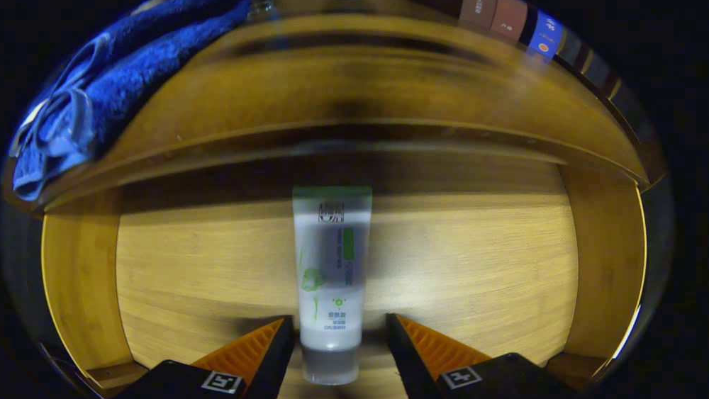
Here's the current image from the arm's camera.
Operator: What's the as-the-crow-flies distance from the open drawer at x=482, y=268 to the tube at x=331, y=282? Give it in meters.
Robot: 0.12 meters.
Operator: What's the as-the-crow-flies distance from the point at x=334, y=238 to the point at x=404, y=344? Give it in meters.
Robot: 0.08 meters.
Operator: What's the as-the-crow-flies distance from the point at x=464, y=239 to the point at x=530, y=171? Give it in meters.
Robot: 0.12 meters.
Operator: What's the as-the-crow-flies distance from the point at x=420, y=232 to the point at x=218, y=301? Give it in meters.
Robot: 0.16 meters.
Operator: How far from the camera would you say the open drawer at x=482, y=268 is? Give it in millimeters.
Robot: 152 millimeters.
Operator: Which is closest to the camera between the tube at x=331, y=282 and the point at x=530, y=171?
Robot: The tube at x=331, y=282.
